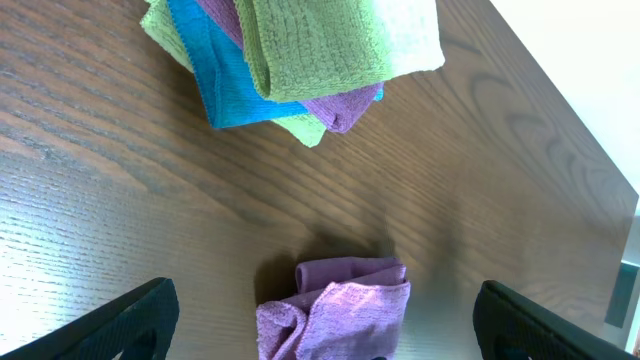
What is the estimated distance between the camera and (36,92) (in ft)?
0.618

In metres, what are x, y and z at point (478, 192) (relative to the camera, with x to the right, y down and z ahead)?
(0.215, 0.017, 0.446)

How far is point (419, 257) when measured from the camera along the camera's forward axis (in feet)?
1.296

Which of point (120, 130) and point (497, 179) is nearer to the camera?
point (120, 130)

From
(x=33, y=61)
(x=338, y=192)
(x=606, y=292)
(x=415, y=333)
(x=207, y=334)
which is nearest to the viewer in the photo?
(x=33, y=61)

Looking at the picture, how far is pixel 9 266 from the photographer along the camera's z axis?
192 mm

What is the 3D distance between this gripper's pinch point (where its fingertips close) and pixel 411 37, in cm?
17.6

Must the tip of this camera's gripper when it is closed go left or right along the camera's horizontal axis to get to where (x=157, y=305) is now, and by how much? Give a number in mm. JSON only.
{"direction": "left", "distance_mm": 43}

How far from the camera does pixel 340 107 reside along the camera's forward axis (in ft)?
0.708

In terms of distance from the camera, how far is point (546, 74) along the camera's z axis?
1.673 ft

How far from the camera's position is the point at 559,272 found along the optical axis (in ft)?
2.074

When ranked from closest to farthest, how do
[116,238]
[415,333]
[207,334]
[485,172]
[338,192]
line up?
[116,238]
[207,334]
[338,192]
[415,333]
[485,172]

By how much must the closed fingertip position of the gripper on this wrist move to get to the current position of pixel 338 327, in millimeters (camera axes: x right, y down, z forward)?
(14, 90, 177)

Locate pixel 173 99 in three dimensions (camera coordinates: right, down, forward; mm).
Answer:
(-105, -57, 228)

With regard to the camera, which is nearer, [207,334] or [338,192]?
[207,334]

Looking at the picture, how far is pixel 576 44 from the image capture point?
0.454 metres

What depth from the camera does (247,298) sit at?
280 millimetres

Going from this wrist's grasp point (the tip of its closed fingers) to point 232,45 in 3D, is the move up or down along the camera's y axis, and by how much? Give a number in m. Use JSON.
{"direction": "up", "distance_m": 0.114}

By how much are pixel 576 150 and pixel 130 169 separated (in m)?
0.721

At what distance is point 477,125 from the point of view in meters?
0.425

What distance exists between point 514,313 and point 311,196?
23.3cm

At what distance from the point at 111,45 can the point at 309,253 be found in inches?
8.76

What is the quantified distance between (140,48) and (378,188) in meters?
0.242

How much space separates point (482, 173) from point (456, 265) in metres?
0.131

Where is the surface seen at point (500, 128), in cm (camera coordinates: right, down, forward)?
(25.1, -7.3, 45.5)

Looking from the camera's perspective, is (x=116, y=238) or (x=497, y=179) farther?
(x=497, y=179)

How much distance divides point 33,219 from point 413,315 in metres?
0.385
